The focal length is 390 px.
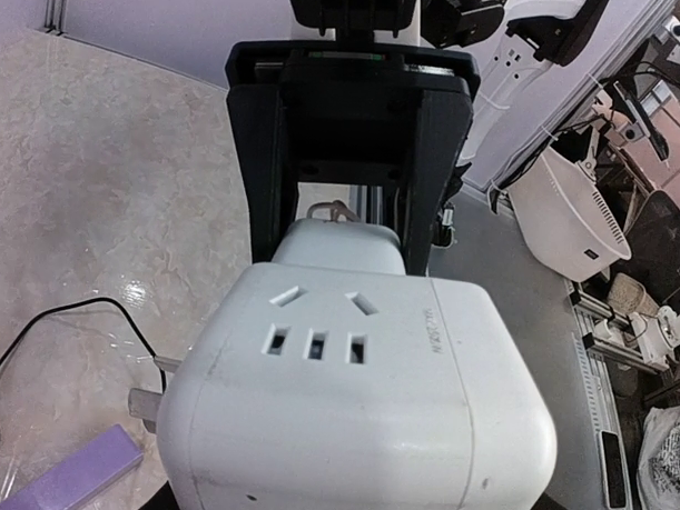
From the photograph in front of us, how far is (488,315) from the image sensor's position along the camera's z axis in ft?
0.240

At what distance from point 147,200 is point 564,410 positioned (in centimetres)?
70.3

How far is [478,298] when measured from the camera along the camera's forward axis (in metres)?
0.078

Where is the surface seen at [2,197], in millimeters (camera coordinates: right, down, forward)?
(-386, -66, 331)

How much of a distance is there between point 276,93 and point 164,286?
1.025 ft

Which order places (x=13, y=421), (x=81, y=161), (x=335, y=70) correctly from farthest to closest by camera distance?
(x=81, y=161) → (x=13, y=421) → (x=335, y=70)

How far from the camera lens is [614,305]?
140.1 cm

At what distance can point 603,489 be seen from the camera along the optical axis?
1.587ft

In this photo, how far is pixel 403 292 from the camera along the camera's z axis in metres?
0.078

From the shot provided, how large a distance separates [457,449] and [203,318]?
1.227 ft

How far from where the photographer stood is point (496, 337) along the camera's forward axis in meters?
0.067

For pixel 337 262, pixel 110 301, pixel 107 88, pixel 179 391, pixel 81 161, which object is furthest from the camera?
pixel 107 88

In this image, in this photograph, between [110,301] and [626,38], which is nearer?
[110,301]

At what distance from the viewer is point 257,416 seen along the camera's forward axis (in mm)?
47

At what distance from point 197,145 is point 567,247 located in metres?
0.730

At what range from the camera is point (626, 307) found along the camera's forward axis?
4.484ft

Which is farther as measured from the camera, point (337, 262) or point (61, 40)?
point (61, 40)

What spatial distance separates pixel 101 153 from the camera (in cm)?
43.4

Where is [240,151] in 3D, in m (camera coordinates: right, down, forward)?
(-0.034, -0.036, 0.130)

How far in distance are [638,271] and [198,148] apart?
1.894 metres

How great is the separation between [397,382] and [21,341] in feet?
1.229

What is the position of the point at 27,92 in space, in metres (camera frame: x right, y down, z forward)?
(-0.468, -0.244, 0.423)

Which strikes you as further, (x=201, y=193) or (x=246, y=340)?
(x=201, y=193)
